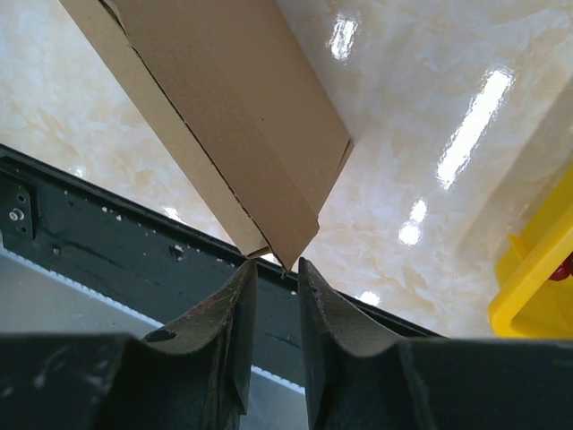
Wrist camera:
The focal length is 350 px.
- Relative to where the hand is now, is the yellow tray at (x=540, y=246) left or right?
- Right for the yellow tray at (x=540, y=246).
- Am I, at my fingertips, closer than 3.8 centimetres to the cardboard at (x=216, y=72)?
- no
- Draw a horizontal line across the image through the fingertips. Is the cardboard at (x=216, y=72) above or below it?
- In the image, the cardboard at (x=216, y=72) is above the fingertips.
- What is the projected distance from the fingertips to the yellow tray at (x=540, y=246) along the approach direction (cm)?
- 3.4 centimetres ahead.
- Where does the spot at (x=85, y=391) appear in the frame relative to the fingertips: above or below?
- In the frame, the spot at (x=85, y=391) is below the fingertips.
